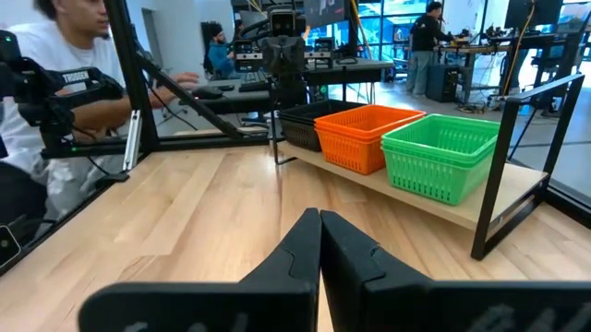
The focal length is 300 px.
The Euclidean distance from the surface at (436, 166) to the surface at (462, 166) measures 28 mm.
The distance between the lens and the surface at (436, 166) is 346 mm.
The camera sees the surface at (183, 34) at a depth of 3682 mm.
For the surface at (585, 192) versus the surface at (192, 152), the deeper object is the surface at (585, 192).
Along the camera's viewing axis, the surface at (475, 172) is 350 mm out.
